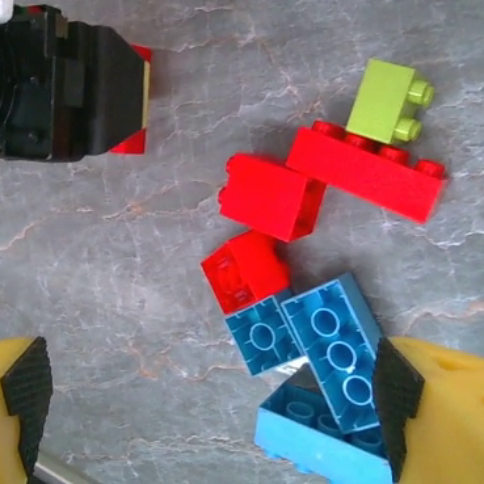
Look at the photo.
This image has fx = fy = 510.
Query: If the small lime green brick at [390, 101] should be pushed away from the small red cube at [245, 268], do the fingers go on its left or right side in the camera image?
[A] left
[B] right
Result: [A]
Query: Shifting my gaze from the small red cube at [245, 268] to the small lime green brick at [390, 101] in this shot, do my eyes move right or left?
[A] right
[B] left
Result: [A]
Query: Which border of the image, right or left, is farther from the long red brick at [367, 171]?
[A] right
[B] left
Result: [B]
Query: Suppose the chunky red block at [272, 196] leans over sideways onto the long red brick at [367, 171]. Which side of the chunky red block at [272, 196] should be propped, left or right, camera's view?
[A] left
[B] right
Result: [B]
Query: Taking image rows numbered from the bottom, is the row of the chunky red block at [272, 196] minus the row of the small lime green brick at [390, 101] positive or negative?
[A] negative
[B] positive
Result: [A]
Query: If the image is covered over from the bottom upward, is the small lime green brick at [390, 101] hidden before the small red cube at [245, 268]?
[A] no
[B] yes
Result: [A]
